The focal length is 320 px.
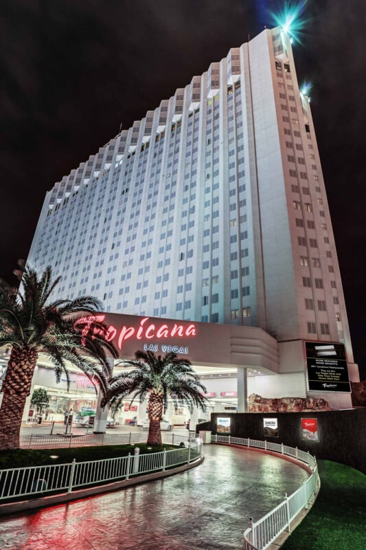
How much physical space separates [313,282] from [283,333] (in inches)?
374

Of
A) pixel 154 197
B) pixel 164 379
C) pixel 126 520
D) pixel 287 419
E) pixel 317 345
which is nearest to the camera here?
pixel 126 520

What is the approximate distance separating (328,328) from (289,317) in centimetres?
600

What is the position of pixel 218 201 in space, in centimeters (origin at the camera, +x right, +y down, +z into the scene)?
(688, -1421, 6172)

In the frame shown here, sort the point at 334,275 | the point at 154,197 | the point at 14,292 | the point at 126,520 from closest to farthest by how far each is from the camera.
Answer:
1. the point at 126,520
2. the point at 14,292
3. the point at 334,275
4. the point at 154,197

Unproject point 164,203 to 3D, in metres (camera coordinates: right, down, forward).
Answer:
(-4.20, -16.27, 72.69)

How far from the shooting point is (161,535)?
7.77 meters

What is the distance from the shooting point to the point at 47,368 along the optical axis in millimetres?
46625

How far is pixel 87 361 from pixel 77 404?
2018 inches

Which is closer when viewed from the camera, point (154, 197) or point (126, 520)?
point (126, 520)

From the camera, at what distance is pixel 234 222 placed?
57.8 m

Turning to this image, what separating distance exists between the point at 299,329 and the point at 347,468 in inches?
1059

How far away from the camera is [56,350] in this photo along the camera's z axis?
16375mm

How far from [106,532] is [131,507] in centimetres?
235

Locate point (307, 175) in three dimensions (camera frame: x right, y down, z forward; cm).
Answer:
(2175, -1737, 5609)

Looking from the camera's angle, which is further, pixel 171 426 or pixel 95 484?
pixel 171 426

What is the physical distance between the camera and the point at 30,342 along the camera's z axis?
15.8 meters

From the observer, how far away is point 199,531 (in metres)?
8.19

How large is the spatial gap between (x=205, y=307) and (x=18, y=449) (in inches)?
1653

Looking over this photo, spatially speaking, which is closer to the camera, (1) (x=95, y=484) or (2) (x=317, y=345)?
(1) (x=95, y=484)

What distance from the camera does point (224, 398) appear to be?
49906 millimetres

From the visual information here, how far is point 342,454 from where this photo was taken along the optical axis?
2061 centimetres

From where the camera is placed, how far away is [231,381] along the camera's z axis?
4866 centimetres
